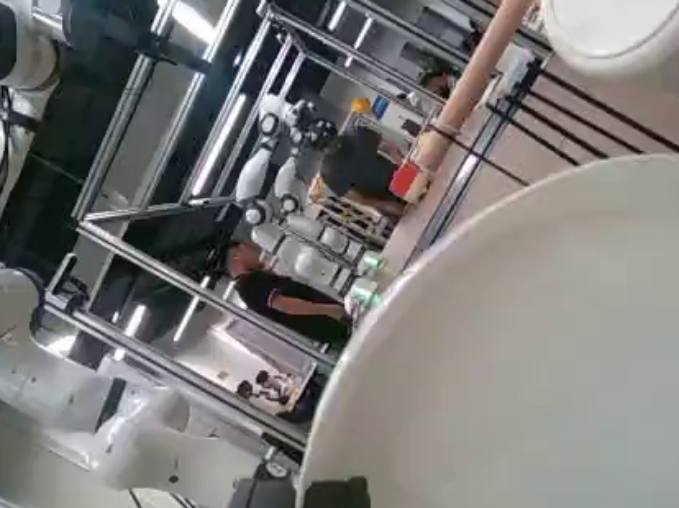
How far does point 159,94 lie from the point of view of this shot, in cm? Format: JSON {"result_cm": 523.2}
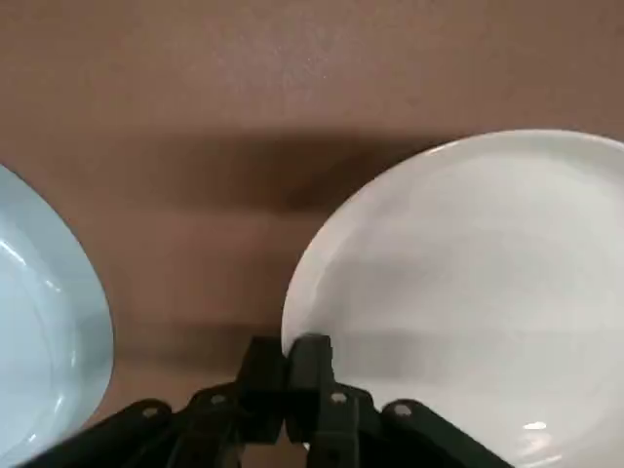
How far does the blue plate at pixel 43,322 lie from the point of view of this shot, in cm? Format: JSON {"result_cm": 15.6}
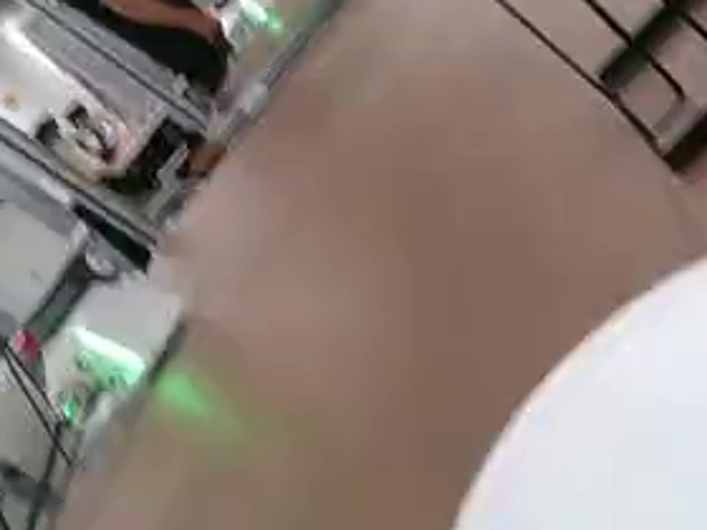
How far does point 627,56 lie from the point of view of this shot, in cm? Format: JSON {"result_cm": 51.9}
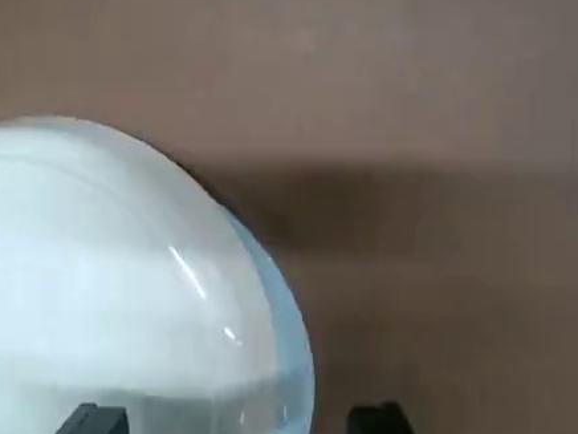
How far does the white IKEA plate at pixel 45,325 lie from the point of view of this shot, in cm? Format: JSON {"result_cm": 16.0}
